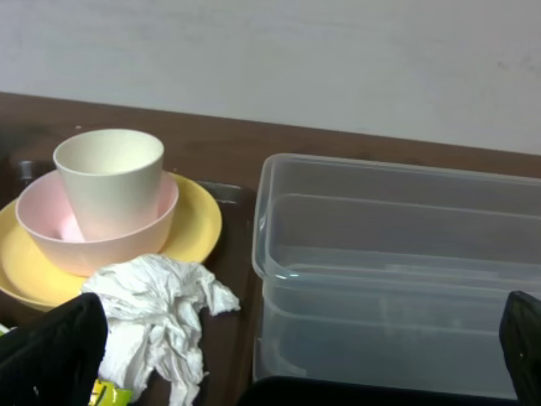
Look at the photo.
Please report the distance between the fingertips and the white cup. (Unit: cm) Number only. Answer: 27.1
